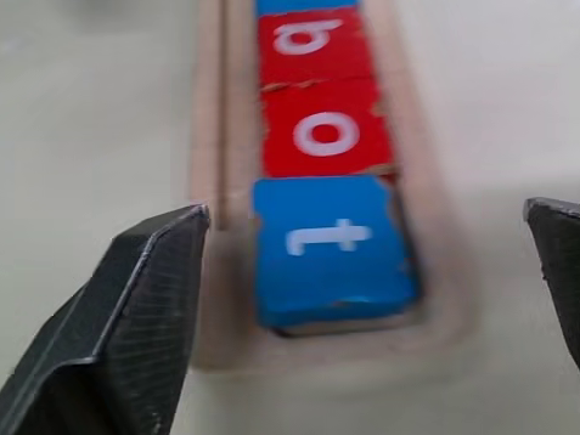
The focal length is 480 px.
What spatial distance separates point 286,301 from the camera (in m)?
0.094

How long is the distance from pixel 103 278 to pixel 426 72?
0.105 metres

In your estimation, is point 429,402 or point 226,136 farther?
point 226,136

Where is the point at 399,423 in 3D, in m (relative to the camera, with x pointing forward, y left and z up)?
(0.090, -0.021, -0.039)

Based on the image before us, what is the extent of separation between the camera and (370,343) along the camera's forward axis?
9.7 centimetres

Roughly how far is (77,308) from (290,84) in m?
0.082

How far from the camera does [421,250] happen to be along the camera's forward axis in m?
0.106

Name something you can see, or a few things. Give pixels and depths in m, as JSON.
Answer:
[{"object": "pale wooden tray", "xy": [207, 170], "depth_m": 0.122}]

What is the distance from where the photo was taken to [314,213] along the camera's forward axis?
10.3cm

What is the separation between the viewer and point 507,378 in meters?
0.089

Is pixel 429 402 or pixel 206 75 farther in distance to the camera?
pixel 206 75

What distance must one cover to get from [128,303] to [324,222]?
4.7cm

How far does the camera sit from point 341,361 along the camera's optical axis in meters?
0.096

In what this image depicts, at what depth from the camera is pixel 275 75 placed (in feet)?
0.420

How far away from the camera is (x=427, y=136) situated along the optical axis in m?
0.123

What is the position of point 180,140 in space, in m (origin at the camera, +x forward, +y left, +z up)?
(0.129, 0.029, 0.021)
